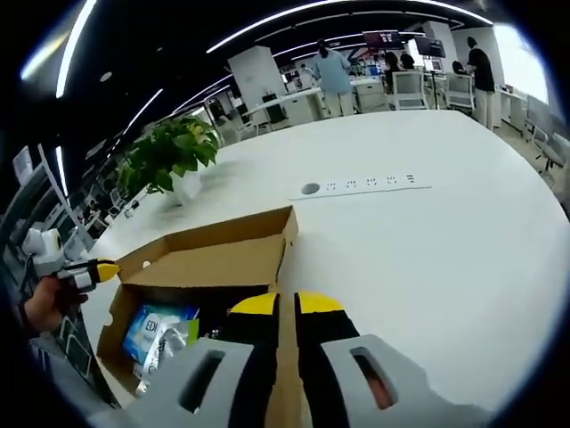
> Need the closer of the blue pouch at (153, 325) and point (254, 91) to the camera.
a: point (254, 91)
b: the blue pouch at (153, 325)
b
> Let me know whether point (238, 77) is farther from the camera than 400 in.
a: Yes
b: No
b
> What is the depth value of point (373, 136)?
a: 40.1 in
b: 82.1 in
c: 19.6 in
c
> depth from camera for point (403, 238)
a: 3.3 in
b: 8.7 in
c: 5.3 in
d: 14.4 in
b
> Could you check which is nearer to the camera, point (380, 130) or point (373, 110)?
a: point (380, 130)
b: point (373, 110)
a
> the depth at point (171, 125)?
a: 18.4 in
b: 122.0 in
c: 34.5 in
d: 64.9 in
a
